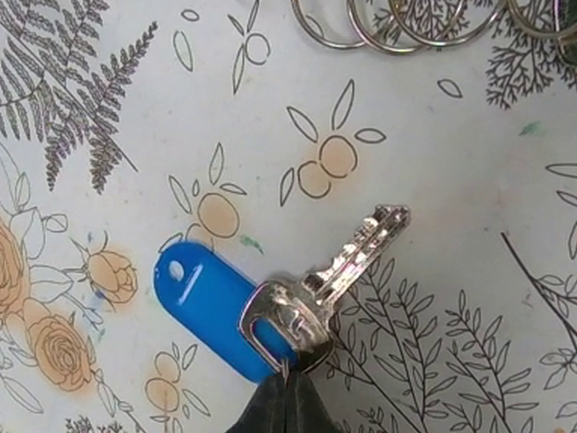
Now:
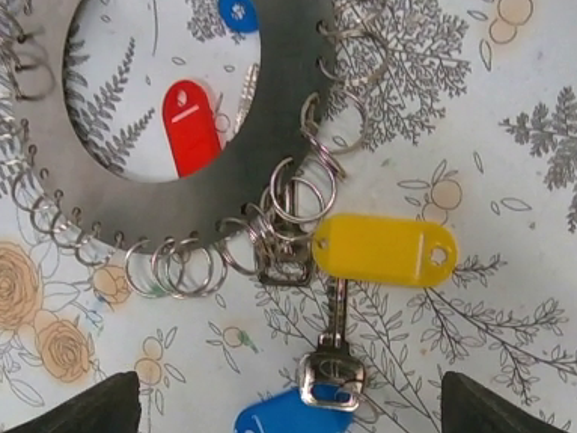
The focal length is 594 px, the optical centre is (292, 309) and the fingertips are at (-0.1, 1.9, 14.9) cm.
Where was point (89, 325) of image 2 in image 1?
[87, 325]
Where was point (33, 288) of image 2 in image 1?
[18, 271]
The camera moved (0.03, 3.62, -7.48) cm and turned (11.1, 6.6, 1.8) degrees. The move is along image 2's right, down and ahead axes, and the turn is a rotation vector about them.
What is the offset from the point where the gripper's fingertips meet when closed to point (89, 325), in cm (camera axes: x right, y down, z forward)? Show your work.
Match in image 1: (87, 325)
Lens distortion: small
Corrected for the turn = (87, 325) rotated by (-11.1, -6.6, -1.8) degrees = (3, 454)
Disparity in y = 454 − 325 = 129 px
Pixels from centre = 454 − 309 = 145 px
Depth = (focal length × move down − pixels from centre × move ahead) / disparity = (594 × 3.62 − 145 × (-7.48)) / 129 = (2150.28 − (-1084.6)) / 129 = 3234.88 / 129 = 25.1 cm
Right of the camera = (x − centre x) × depth / focal length = (89 − 292) × 25.1 / 594 = -8.6 cm
Down from the camera = (y − centre y) × depth / focal length = (325 − 309) × 25.1 / 594 = 0.7 cm
From the fingertips = (right, down, depth) − fingertips = (-8.6, 0.7, 25.1) − (-0.1, 1.9, 14.9) = (-8.5, -1.2, 10.2) cm
Between the fingers? no
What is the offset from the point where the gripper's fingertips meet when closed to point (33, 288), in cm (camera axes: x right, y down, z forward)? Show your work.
Match in image 1: (18, 271)
Lens distortion: small
Corrected for the turn = (18, 271) rotated by (-11.1, -6.6, -1.8) degrees = (-72, 398)
Disparity in y = 398 − 288 = 110 px
Pixels from centre = 398 − 309 = 89 px
Depth = (focal length × move down − pixels from centre × move ahead) / disparity = (594 × 3.62 − 89 × (-7.48)) / 110 = (2150.28 − (-665.72)) / 110 = 2816 / 110 = 25.6 cm
Right of the camera = (x − centre x) × depth / focal length = (33 − 292) × 25.6 / 594 = -11.2 cm
Down from the camera = (y − centre y) × depth / focal length = (288 − 309) × 25.6 / 594 = -0.9 cm
From the fingertips = (right, down, depth) − fingertips = (-11.2, -0.9, 25.6) − (-0.1, 1.9, 14.9) = (-11.1, -2.8, 10.7) cm
Between the fingers? no
